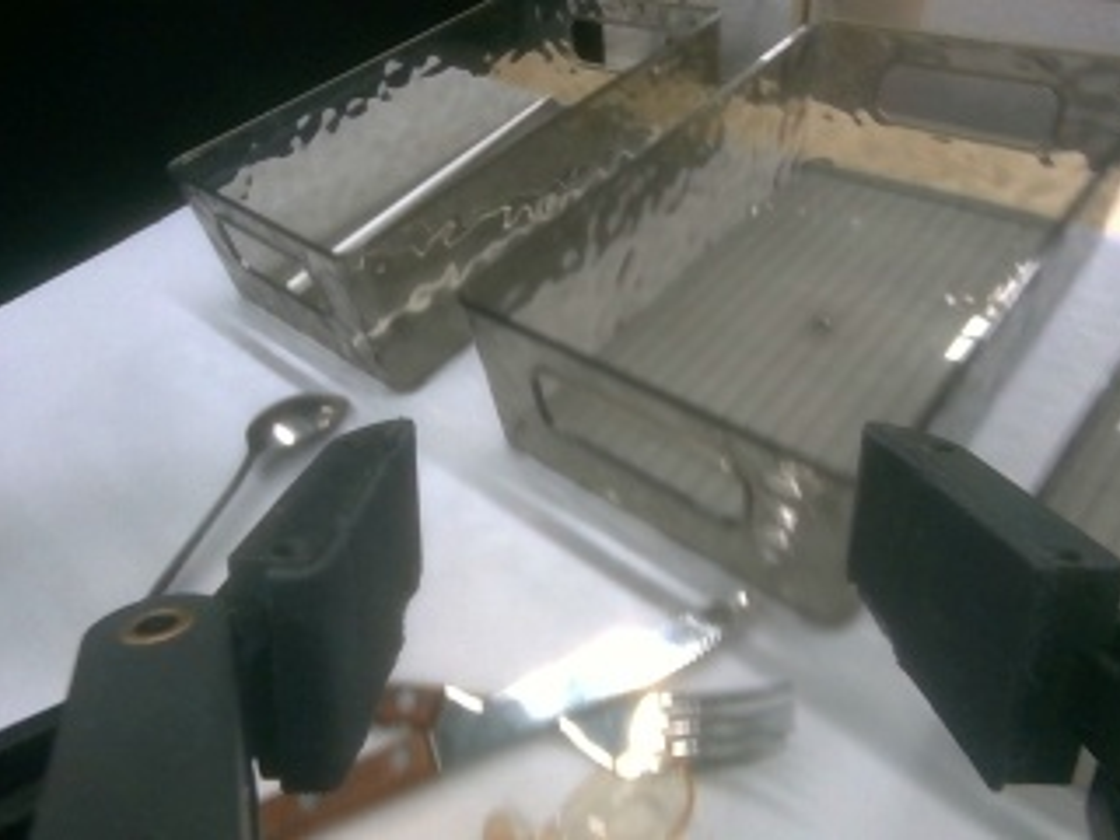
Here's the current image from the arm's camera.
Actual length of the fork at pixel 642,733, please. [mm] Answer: about 64 millimetres
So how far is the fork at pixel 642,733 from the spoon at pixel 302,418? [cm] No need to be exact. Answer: about 20 centimetres
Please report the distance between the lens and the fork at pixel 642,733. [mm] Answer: about 225 millimetres
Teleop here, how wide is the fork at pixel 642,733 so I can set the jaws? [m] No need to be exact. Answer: about 0.02 metres
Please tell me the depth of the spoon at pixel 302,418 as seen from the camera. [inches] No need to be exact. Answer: about 13 inches
